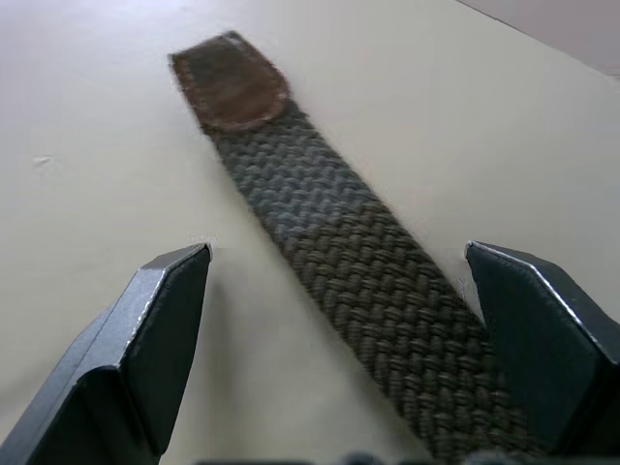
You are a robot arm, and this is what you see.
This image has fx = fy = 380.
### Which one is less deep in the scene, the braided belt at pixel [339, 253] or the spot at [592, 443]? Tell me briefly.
The spot at [592, 443], by the look of it.

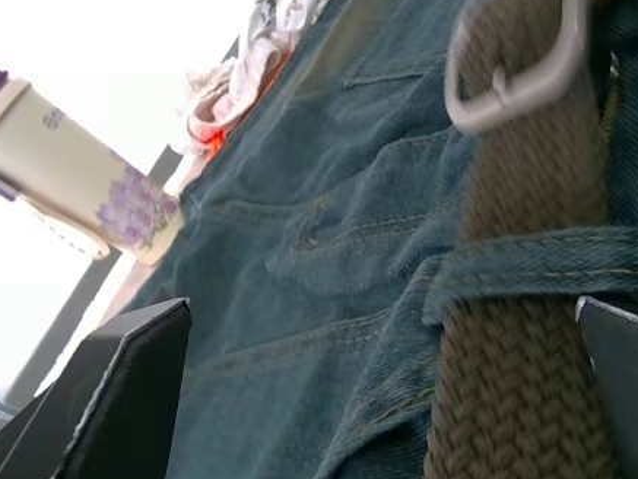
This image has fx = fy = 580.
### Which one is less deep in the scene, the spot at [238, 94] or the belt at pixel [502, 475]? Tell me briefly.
The belt at pixel [502, 475], by the look of it.

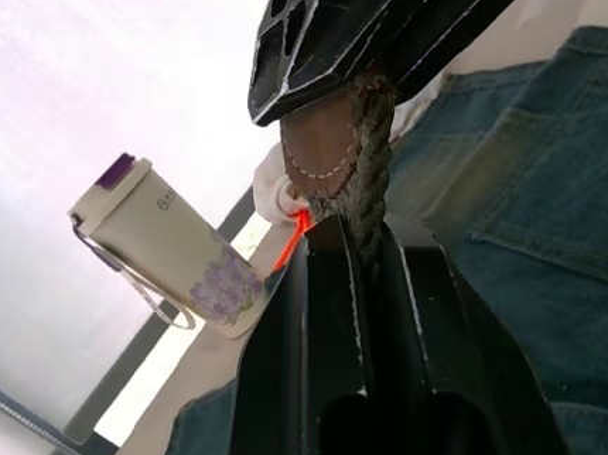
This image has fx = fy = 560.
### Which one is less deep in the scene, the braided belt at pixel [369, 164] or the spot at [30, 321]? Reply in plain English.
The braided belt at pixel [369, 164], by the look of it.

